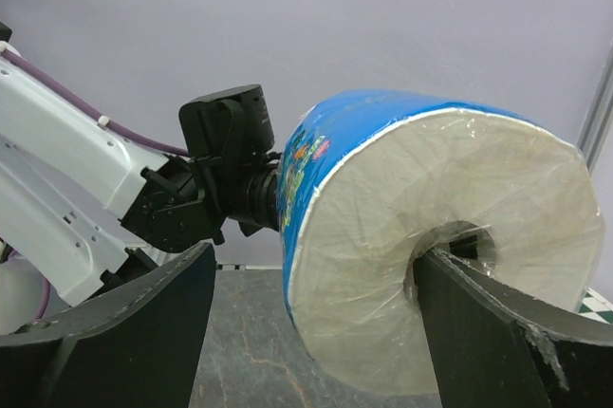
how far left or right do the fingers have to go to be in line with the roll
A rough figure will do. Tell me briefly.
Something like 3 cm to the right.

